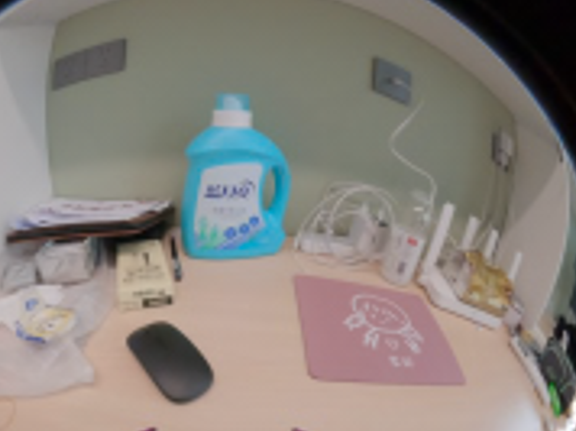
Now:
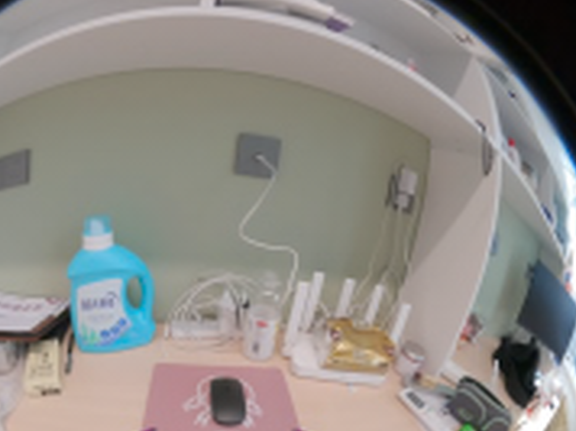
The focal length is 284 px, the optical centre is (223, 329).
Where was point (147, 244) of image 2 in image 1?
[276, 142]
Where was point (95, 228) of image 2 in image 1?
[230, 104]
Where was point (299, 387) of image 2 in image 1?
[442, 318]
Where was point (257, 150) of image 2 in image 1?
[392, 75]
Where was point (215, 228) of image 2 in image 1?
[353, 137]
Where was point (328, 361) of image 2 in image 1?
[466, 293]
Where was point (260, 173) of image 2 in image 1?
[397, 96]
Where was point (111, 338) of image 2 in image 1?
[238, 240]
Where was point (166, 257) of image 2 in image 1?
[298, 159]
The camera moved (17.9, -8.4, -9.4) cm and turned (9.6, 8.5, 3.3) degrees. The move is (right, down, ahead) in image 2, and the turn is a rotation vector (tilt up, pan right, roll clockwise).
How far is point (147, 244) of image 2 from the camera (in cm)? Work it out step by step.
Match in image 1: (276, 142)
Lens distortion: too large to triangulate
Estimated depth ≈ 58.8 cm
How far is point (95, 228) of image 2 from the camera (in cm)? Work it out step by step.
Match in image 1: (230, 104)
Lens distortion: too large to triangulate
Estimated depth ≈ 45.1 cm
